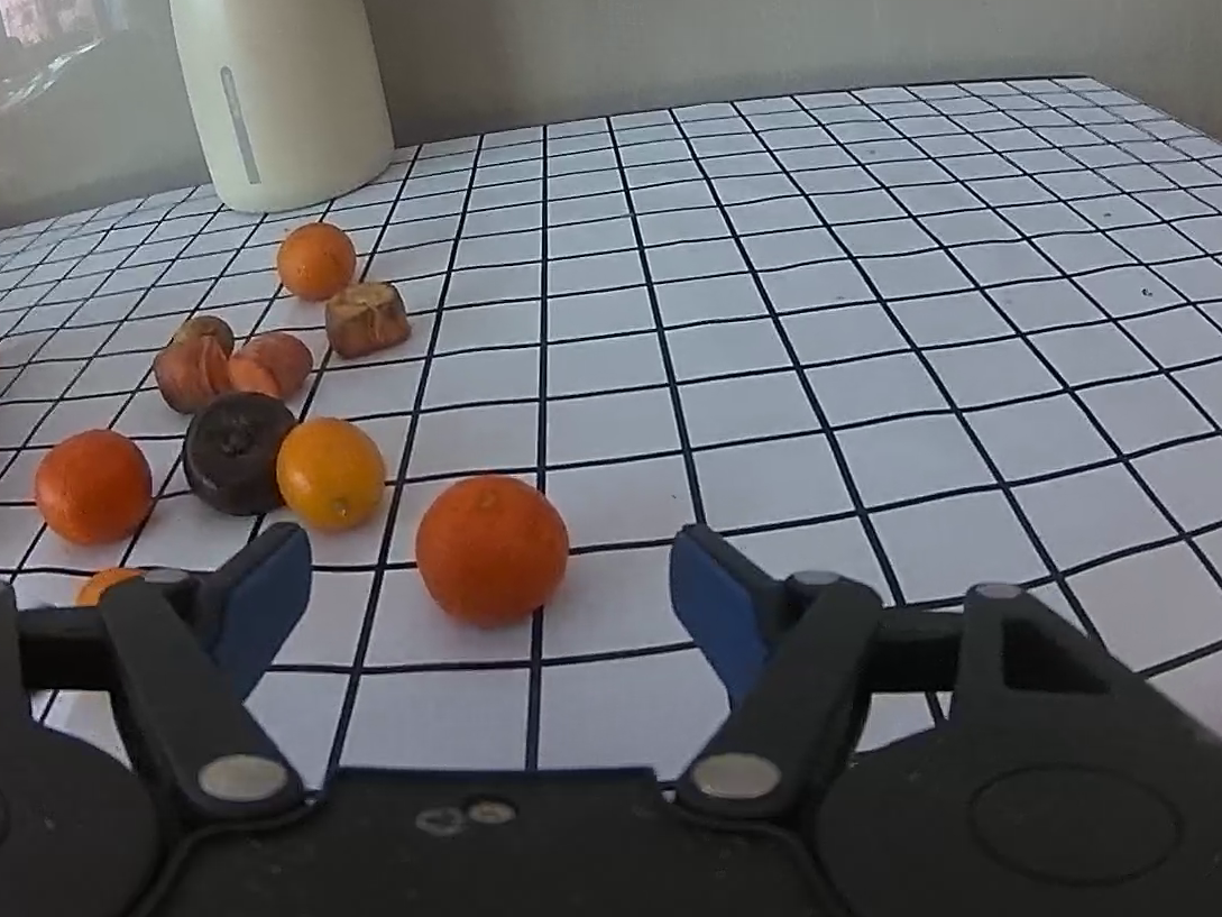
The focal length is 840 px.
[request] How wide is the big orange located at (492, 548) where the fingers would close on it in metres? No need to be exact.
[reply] 0.04m
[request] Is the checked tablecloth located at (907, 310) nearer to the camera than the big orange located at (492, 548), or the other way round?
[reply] the big orange
